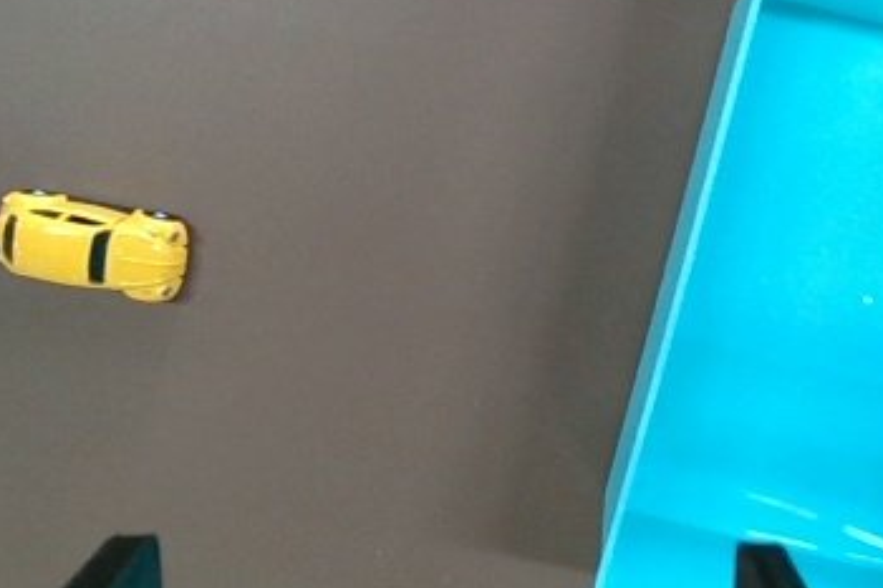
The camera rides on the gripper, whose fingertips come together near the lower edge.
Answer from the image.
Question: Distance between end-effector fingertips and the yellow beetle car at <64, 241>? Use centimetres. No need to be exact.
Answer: 42

